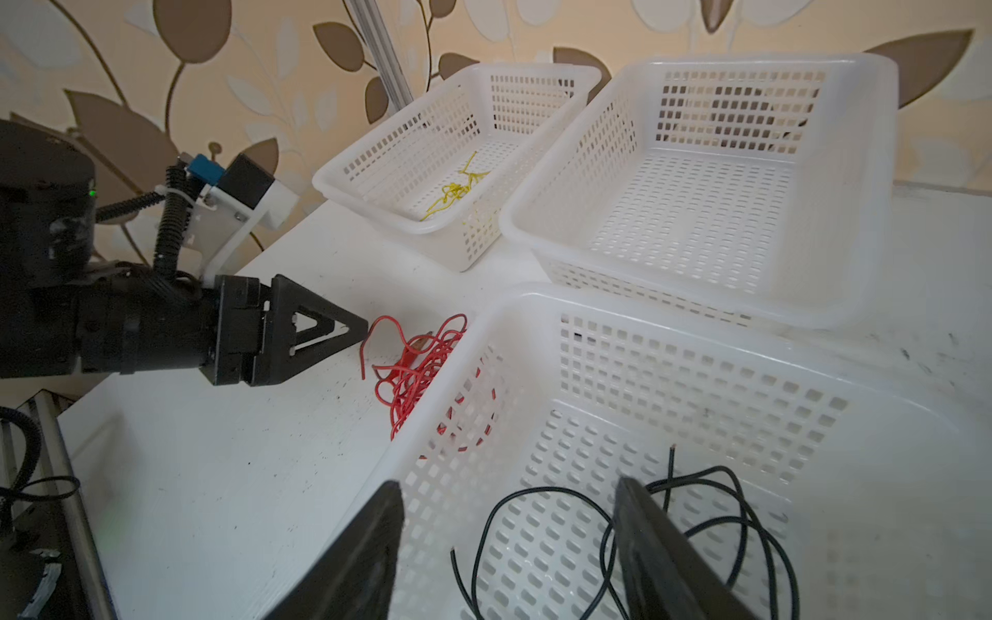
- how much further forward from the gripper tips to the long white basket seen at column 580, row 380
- Around 0.16 m to go.
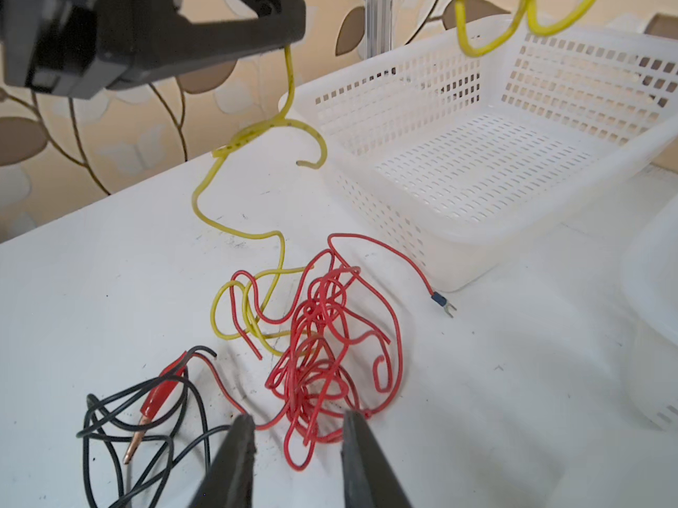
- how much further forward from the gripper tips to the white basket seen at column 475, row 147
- Around 0.36 m to go.
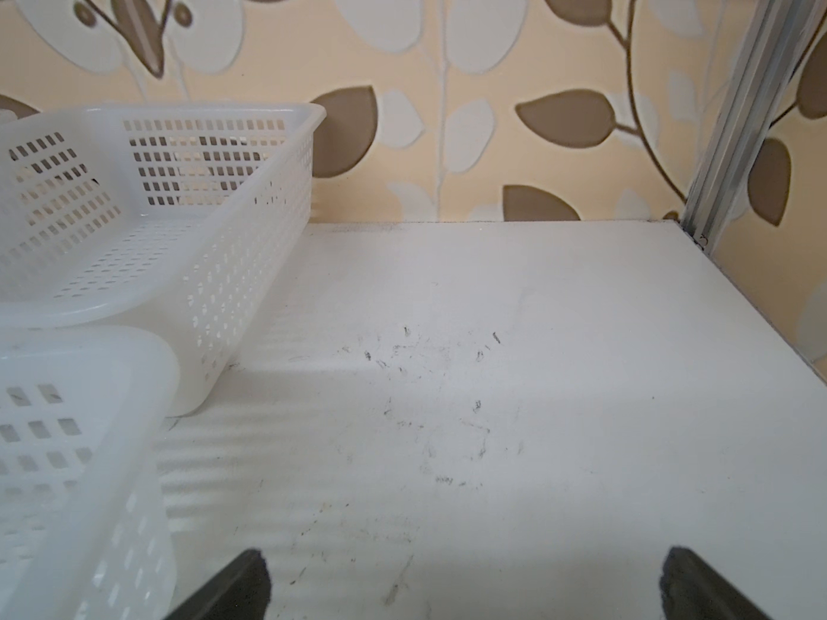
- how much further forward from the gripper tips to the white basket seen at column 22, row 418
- Around 0.05 m to go.
